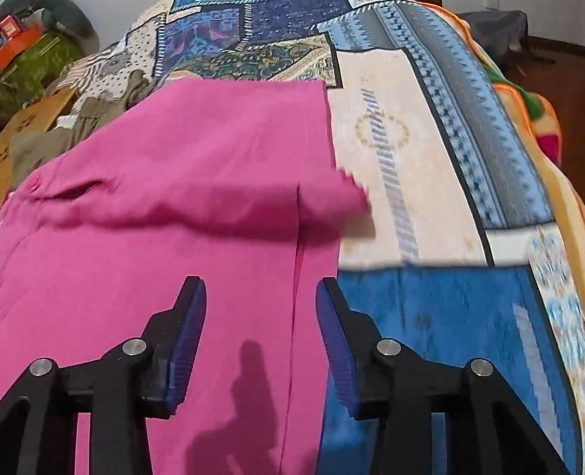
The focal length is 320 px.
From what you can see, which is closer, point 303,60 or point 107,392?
point 107,392

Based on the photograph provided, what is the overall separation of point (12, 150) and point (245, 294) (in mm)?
556

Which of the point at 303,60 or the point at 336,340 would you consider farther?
the point at 303,60

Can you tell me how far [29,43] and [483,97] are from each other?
1751 mm

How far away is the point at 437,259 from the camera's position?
202 millimetres

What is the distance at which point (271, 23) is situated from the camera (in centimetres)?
49.6

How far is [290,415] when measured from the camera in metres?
0.144

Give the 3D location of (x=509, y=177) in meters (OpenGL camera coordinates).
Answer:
(0.195, 0.047, -0.234)

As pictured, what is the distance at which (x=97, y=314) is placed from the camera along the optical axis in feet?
0.543

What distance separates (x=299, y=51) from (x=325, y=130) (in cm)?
15.3

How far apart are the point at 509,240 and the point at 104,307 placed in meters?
0.291

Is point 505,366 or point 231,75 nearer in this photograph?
point 505,366

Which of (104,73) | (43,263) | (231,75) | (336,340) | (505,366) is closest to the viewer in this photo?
(336,340)

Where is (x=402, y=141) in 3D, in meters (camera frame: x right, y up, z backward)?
(0.102, 0.085, -0.272)

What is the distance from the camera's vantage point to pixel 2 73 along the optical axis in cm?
90.2

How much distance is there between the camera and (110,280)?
0.182m

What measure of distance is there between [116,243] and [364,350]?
189 millimetres

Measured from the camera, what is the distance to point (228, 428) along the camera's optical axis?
0.446 ft

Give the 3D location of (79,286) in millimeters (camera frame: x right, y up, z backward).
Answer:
(-140, -36, -178)

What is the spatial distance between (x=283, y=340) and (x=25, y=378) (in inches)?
5.18

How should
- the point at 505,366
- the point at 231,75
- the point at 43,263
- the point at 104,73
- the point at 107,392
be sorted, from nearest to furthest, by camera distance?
the point at 107,392, the point at 505,366, the point at 43,263, the point at 231,75, the point at 104,73

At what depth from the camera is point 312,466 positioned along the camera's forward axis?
0.131 m

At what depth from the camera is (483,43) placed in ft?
3.268
